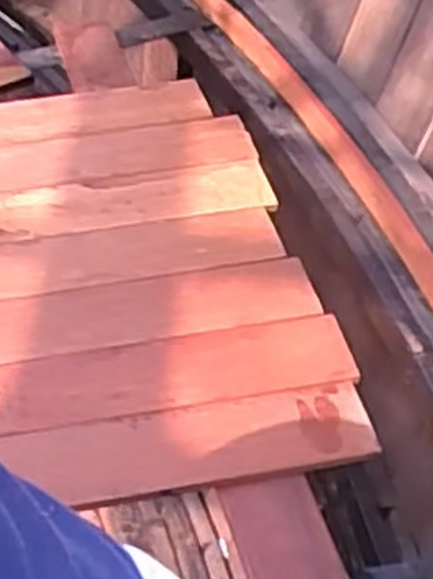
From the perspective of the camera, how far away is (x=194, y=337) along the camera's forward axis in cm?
75.8

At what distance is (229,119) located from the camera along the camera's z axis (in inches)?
37.18

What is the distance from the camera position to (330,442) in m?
0.704

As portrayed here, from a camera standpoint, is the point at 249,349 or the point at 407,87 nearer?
the point at 249,349

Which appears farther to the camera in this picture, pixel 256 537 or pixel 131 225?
pixel 131 225

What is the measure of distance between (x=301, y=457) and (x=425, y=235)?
0.266 meters

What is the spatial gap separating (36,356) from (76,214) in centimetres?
15.6

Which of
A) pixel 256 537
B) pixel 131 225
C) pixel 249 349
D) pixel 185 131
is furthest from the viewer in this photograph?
pixel 185 131

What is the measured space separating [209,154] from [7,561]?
667 millimetres

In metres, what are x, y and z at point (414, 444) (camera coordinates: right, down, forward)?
(0.185, 0.145, 0.902)

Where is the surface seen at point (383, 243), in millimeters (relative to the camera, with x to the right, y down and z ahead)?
(152, -43, 874)

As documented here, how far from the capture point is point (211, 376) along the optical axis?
0.732m

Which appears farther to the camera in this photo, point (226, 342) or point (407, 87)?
point (407, 87)

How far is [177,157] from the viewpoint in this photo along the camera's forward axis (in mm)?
898

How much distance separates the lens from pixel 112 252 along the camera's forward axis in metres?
0.815

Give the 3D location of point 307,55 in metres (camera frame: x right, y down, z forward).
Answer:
(0.099, -0.257, 1.033)

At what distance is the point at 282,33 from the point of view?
3.452 ft

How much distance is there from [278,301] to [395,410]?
20.4 cm

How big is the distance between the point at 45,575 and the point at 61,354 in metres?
0.454

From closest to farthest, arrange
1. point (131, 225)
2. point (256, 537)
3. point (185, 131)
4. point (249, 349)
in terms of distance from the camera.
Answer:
point (256, 537)
point (249, 349)
point (131, 225)
point (185, 131)

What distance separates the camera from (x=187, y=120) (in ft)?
3.063

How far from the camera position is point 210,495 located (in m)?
0.675

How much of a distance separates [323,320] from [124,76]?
377 millimetres
